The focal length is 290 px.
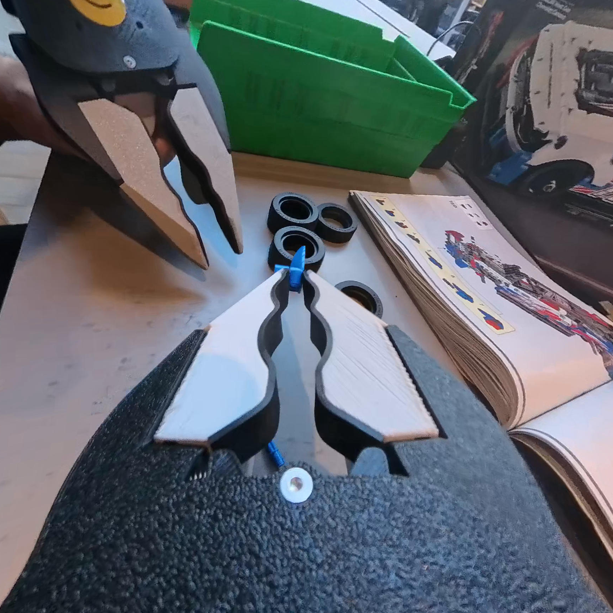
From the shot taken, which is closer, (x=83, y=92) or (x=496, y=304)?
(x=83, y=92)

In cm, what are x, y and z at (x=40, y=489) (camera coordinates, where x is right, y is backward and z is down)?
(-11.5, -12.2, 7.9)

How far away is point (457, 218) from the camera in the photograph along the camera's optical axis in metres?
0.35

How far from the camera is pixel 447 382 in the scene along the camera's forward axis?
79mm

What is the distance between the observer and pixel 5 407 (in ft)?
0.44

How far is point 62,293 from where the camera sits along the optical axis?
171 mm

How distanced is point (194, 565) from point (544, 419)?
0.777 feet

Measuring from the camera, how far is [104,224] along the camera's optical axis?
208 mm

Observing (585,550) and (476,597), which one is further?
(585,550)

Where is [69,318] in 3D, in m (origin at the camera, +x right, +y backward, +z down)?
(-0.139, -0.164, 0.007)

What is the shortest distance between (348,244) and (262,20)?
1.103 ft

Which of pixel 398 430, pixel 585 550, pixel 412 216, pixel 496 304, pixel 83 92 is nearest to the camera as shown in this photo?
pixel 398 430

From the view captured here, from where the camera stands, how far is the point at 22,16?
0.12 m

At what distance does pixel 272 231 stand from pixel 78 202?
0.15 meters

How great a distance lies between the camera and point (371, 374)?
3.15 inches

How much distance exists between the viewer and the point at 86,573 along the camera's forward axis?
0.04 meters

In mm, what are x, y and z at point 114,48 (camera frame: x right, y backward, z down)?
(-100, -144, -134)

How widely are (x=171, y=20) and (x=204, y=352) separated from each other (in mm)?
199

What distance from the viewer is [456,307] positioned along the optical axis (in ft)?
0.74

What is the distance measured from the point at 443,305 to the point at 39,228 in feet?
0.98

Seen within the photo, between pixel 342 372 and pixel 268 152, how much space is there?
0.31 metres

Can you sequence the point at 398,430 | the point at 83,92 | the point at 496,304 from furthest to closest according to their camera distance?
the point at 496,304, the point at 83,92, the point at 398,430

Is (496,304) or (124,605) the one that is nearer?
(124,605)
